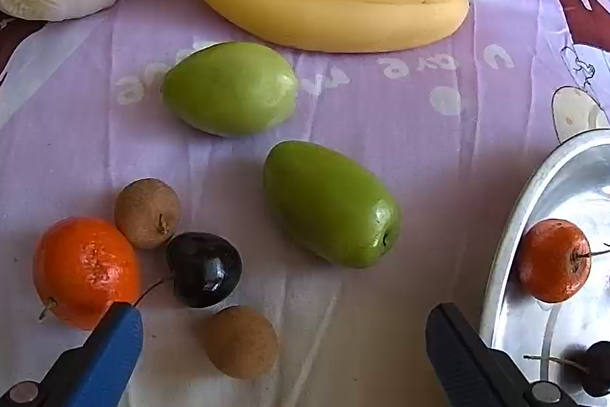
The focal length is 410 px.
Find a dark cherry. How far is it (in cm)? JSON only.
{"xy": [204, 268], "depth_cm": 14.0}
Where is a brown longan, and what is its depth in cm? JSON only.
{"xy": [241, 341], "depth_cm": 13.2}
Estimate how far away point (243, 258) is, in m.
0.158
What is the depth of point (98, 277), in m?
0.119
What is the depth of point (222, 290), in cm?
14.3
